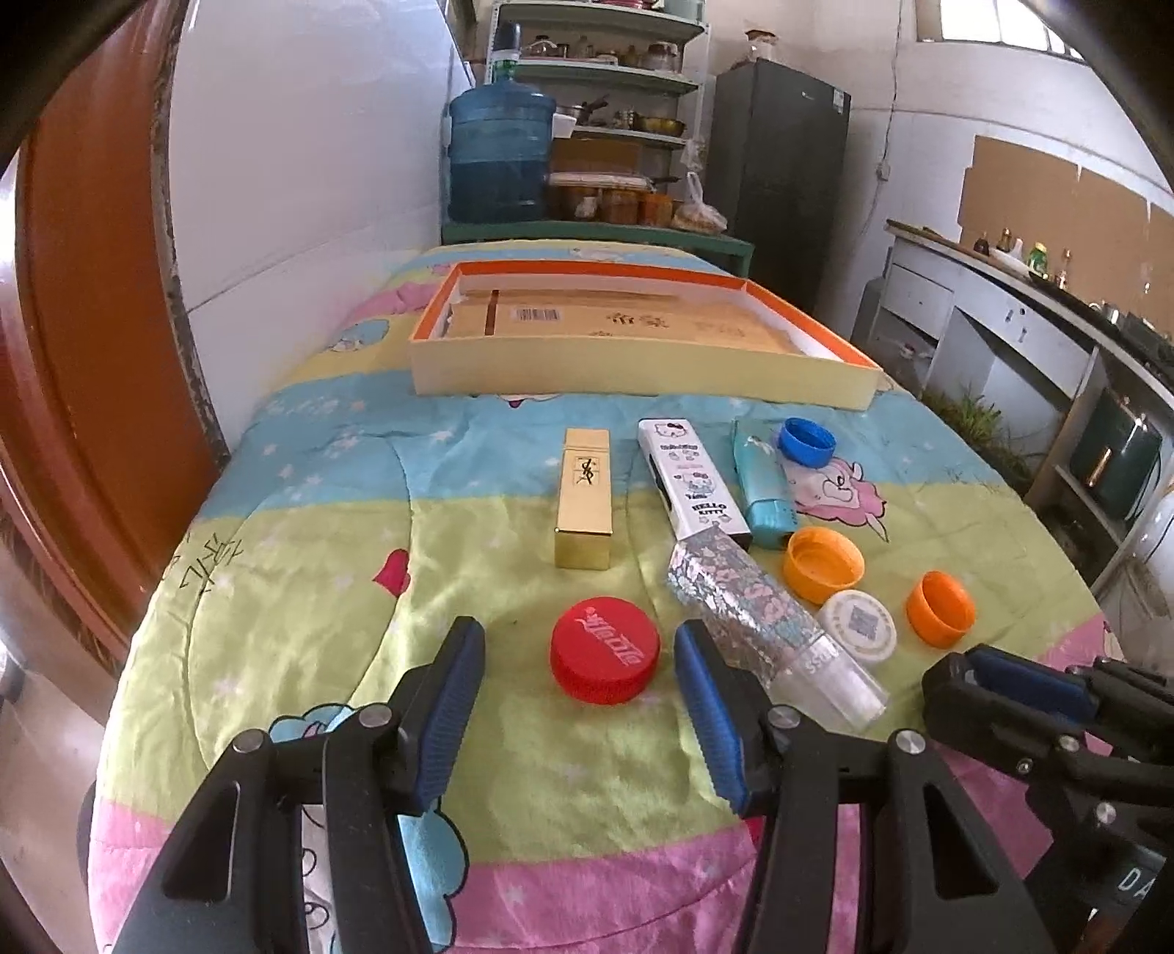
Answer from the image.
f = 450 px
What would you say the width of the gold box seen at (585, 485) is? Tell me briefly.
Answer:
0.7in
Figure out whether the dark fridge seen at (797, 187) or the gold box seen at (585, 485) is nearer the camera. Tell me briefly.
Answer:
The gold box is closest.
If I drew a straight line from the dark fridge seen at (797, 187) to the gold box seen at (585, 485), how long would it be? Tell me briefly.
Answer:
It comes to 91.5in.
